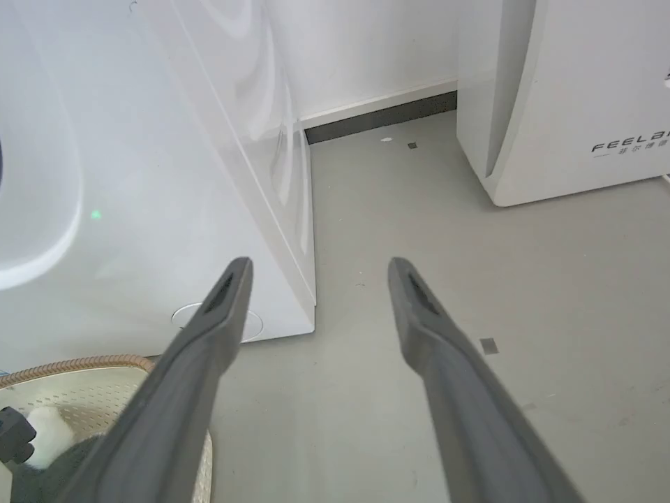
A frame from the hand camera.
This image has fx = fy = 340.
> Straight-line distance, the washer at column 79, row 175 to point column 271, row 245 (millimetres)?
approximately 169 millimeters
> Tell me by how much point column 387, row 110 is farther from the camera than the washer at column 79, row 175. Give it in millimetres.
approximately 513 millimeters
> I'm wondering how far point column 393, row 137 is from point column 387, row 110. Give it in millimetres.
approximately 63 millimeters
